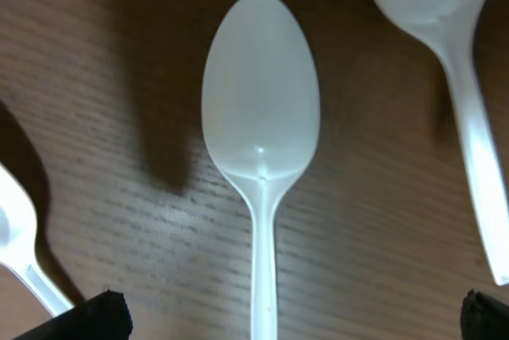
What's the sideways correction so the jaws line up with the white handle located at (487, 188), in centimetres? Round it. 8 right
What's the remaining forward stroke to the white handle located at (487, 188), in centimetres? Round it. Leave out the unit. 5
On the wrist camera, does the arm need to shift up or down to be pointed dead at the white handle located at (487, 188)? up
